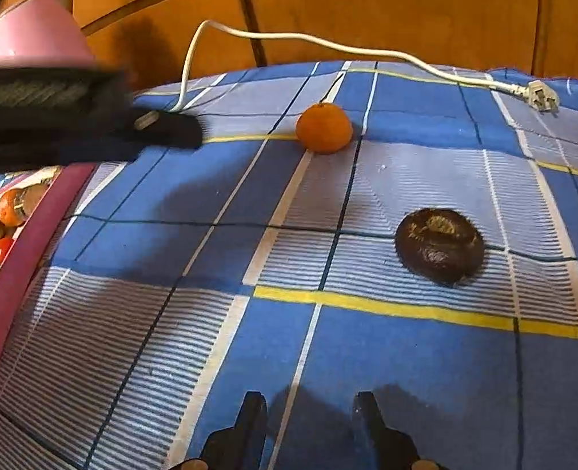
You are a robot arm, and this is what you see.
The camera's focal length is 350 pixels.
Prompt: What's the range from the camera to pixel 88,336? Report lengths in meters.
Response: 0.164 meters

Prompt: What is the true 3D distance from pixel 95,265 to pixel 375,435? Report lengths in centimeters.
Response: 20.1 centimeters

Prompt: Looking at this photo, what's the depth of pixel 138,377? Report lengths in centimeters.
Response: 14.1 centimeters

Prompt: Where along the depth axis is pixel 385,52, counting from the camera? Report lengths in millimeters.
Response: 370 millimeters

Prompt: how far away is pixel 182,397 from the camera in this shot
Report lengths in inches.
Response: 5.1 inches

